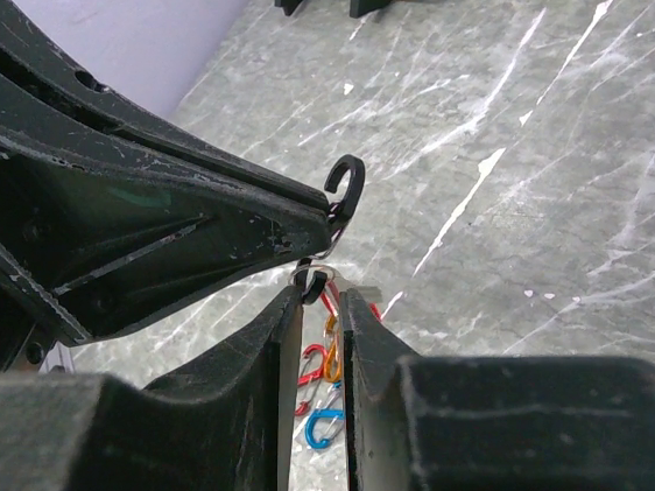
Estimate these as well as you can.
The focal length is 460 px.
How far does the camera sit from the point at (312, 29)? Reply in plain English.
Measured from the camera, the point at (312, 29) is 0.502 m away.
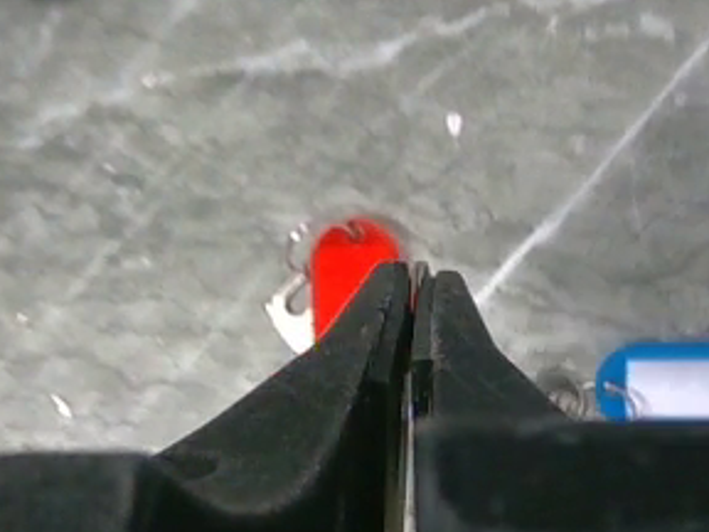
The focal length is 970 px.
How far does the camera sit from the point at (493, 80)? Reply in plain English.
Measured from the camera, the point at (493, 80) is 0.233 m away.
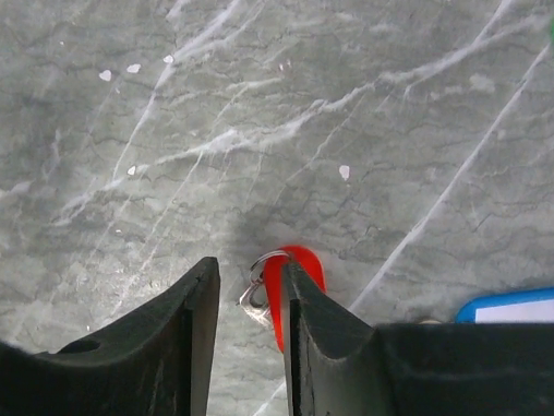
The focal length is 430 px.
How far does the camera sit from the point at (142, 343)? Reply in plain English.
Measured from the camera, the point at (142, 343) is 0.075 m away.
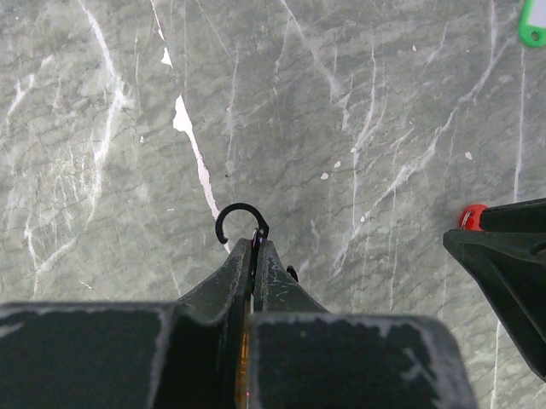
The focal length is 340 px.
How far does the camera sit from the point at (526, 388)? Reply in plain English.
Measured from the camera, the point at (526, 388) is 0.215 m away.
